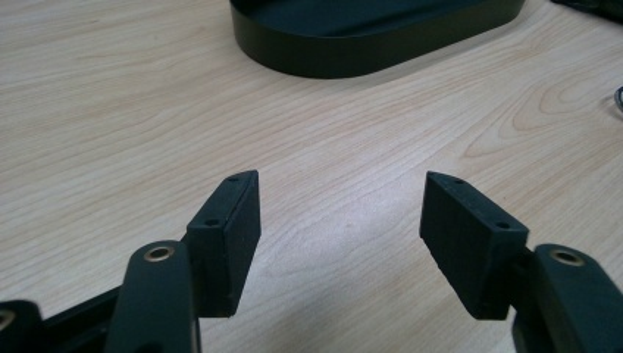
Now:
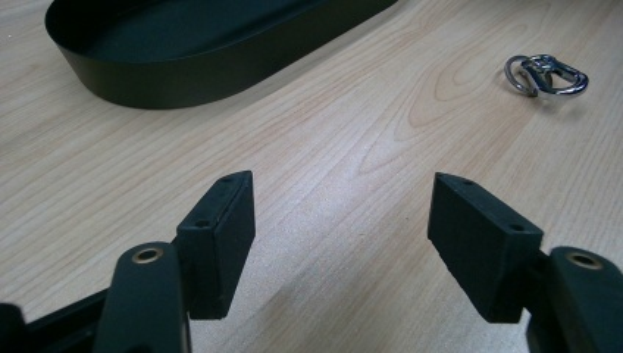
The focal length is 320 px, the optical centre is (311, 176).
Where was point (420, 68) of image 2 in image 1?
[528, 82]
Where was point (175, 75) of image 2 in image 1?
[324, 50]
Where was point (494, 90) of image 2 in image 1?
[599, 112]
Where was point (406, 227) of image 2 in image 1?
[502, 204]
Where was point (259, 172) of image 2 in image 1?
[381, 139]
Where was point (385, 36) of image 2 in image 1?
[497, 50]
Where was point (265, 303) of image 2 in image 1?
[383, 232]
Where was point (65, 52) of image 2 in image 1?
[242, 19]
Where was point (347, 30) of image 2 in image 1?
[462, 39]
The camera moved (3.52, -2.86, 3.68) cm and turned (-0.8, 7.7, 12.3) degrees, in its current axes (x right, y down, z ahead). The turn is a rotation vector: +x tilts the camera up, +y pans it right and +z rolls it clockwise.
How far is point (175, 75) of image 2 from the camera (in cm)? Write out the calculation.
Same point in image 1: (324, 50)
Lens distortion: small
With the camera's turn undone = (324, 50) rotated by (0.8, -7.7, -12.3) degrees = (253, 48)
Disparity in x = 253 - 175 = 78 px
Pixels from centre = 253 - 311 = -58 px
Depth = (focal length · move right - pixels from centre · move ahead) / disparity = (320 · 3.52 - (-58) · 3.68) / 78 = (1126.4 - (-213.44)) / 78 = 1339.84 / 78 = 17.2 cm
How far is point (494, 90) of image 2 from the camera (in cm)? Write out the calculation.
Same point in image 1: (599, 112)
Lens distortion: small
With the camera's turn undone = (599, 112) rotated by (0.8, -7.7, -12.3) degrees = (512, 64)
Disparity in y = 64 - 90 = -26 px
Pixels from centre = 64 - 176 = -112 px
Depth = (focal length · move down - pixels from centre · move ahead) / disparity = (320 · (-2.86) - (-112) · 3.68) / (-26) = (-915.2 - (-412.16)) / (-26) = -503.04 / (-26) = 19.3 cm
